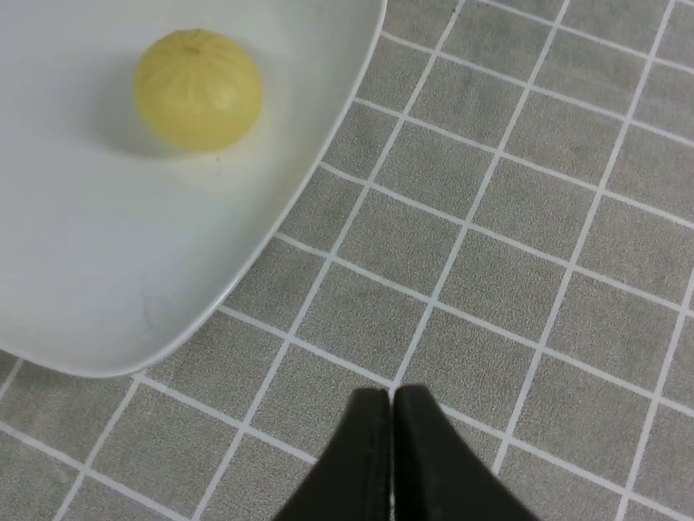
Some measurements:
Question: Would cropping away the right half of this picture keep the yellow bun in view?
Answer: yes

Question: If the photo were flipped vertically, which side would the plate located at column 71, row 238 be on, left or right?
Answer: left

Question: Which vertical edge of the picture, right or left, is furthest from the yellow bun?
Answer: right

